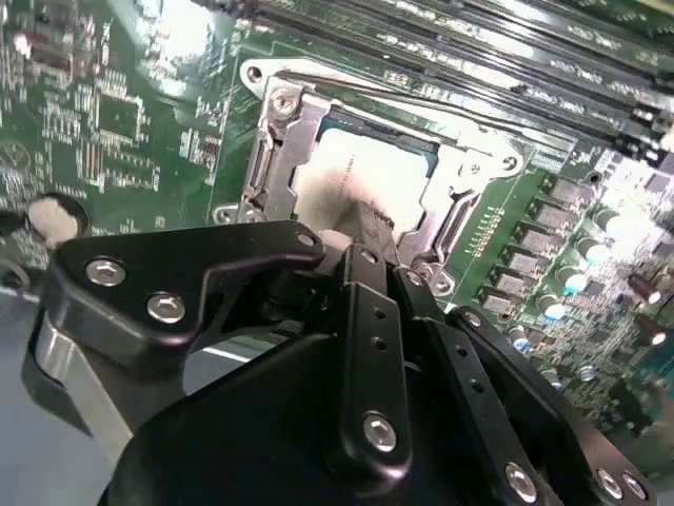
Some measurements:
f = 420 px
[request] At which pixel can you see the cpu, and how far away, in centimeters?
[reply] x=383, y=174, 14.8 cm
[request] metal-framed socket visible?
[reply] yes
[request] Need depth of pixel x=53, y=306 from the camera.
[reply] Maybe 6.9 cm.
